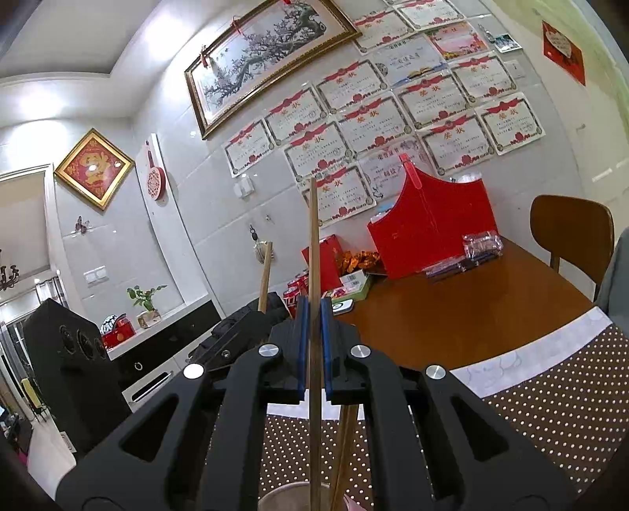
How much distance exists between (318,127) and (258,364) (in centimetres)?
100.0

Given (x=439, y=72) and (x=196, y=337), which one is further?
(x=196, y=337)

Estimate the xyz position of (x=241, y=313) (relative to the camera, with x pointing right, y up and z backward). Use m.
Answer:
(-0.277, -0.260, -0.850)

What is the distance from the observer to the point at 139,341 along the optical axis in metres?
0.882

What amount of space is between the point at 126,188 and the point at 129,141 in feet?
1.413

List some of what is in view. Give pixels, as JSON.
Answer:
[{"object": "wooden chair", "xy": [569, 232]}, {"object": "pale cup", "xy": [283, 497]}]

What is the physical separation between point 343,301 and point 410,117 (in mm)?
716

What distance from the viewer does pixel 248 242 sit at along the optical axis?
1190 millimetres

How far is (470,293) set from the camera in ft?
1.486

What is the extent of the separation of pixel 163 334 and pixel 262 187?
3.006 feet

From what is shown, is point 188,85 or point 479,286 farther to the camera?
point 188,85

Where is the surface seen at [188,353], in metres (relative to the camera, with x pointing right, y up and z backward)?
(-0.697, -0.600, -1.093)

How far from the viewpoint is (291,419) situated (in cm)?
32.6

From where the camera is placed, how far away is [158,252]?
142.5 centimetres

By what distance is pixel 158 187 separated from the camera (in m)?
1.262

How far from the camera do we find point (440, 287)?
0.553 meters

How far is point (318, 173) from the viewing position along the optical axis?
976mm

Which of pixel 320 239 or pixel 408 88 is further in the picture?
pixel 320 239
